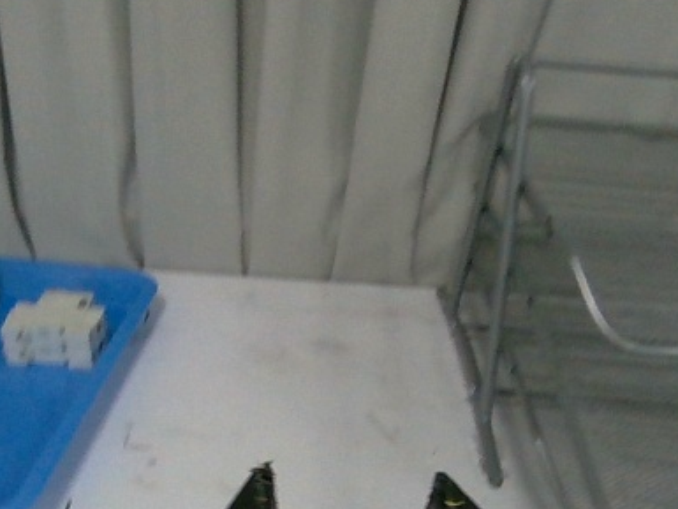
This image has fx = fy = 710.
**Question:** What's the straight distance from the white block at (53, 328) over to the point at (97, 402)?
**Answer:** ~69 mm

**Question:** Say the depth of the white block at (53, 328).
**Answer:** ~532 mm

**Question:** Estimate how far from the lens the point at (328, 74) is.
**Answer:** ~618 mm

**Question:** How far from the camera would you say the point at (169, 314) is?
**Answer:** ~643 mm

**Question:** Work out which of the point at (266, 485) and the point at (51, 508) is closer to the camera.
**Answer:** the point at (266, 485)

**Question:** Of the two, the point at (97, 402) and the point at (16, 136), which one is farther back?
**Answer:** the point at (16, 136)

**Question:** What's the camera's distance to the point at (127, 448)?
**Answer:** ~480 mm

